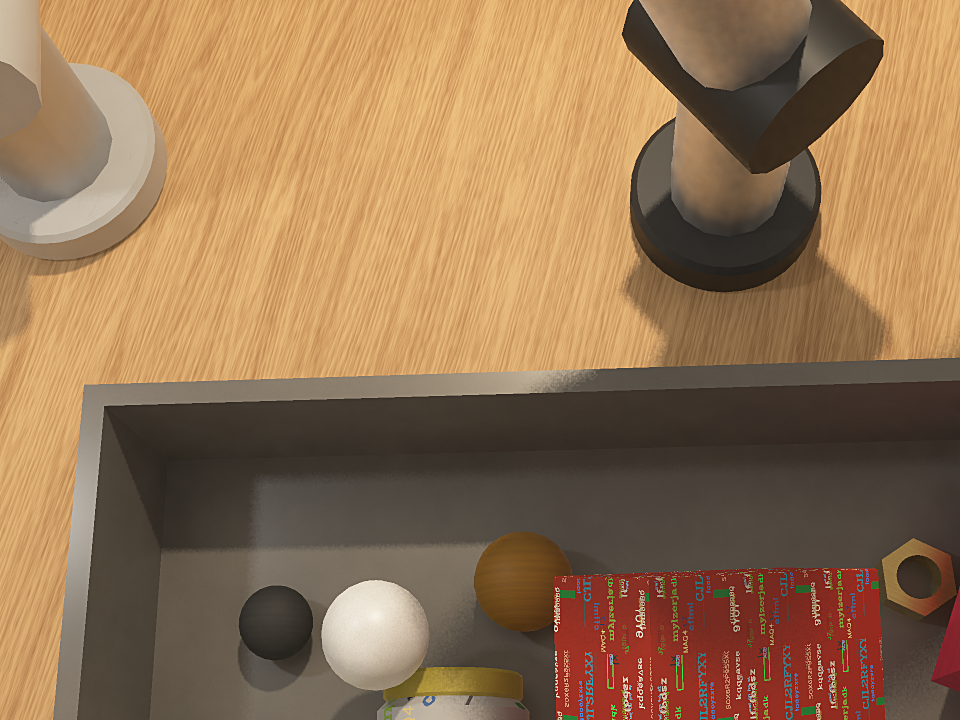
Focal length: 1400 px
Of the surface at 762,256 and the jar seen at 456,695, the more distant from the viewpoint is the surface at 762,256.
The ball seen at 275,622 appears at a camera distance of 79 centimetres.
The actual distance between the jar seen at 456,695 and the ball seen at 275,622 is close to 12 centimetres.
The range from the camera to the nut seen at 929,561 is 80 centimetres.
The surface at 860,383 appears at a camera distance of 73 centimetres.
The distance from the surface at 923,430 to the nut seen at 929,561 is 8 centimetres.
